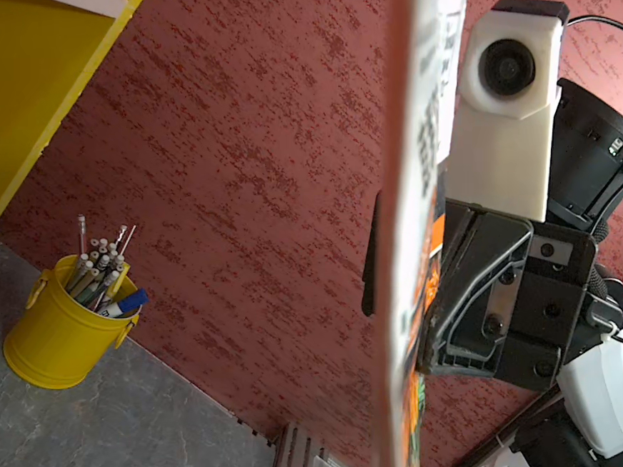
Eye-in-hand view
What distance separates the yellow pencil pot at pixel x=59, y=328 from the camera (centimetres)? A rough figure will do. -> 54cm
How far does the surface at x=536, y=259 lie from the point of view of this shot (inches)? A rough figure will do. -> 8in
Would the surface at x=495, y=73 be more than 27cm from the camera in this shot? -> no
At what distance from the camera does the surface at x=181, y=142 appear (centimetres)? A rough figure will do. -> 70cm
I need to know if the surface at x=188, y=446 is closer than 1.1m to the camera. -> yes
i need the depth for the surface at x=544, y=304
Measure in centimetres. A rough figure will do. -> 21cm
